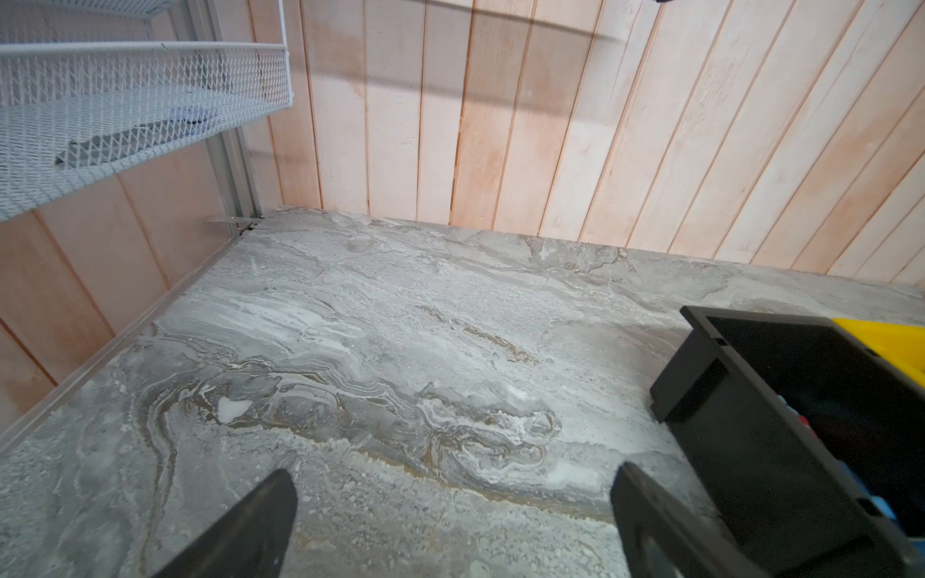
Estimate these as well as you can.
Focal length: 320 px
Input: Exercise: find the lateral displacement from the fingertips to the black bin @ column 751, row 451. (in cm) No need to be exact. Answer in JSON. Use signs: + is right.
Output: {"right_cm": 17}
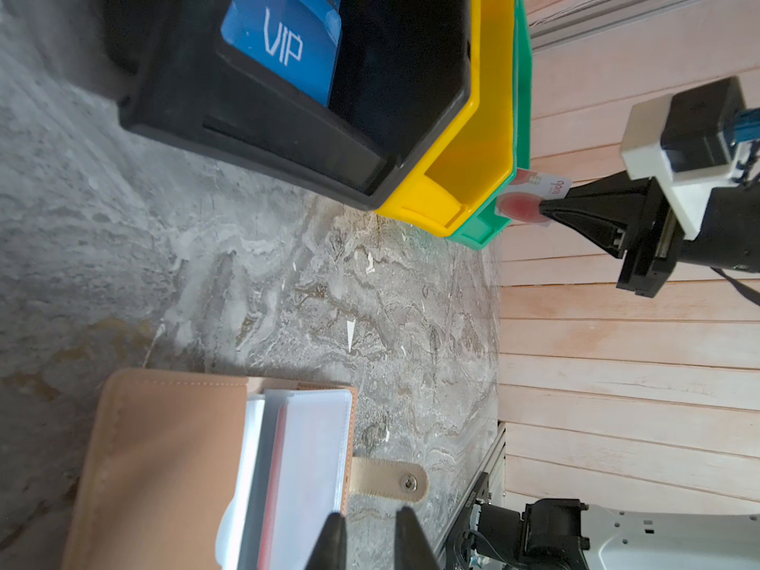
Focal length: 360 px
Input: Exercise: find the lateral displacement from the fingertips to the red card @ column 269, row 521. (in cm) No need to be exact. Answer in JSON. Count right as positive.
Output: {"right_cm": -4}
